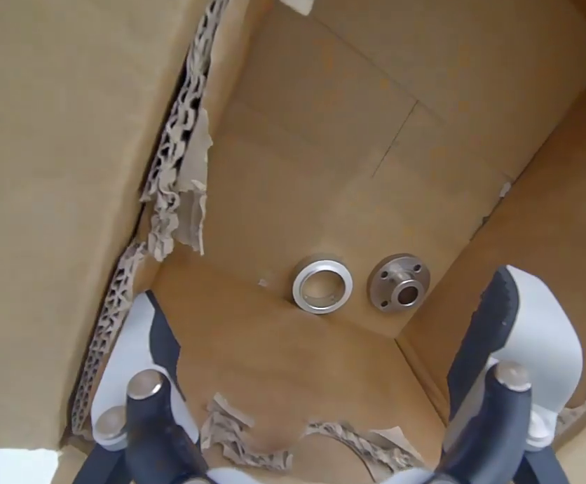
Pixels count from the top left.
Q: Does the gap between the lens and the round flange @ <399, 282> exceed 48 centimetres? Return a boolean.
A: false
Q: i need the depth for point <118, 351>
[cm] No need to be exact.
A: approx. 10 centimetres
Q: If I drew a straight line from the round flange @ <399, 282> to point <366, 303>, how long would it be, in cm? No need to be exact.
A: approx. 4 centimetres
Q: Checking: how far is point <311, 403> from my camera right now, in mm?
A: approx. 198 millimetres
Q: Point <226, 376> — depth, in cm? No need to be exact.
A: approx. 19 centimetres
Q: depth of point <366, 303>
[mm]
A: approx. 291 millimetres
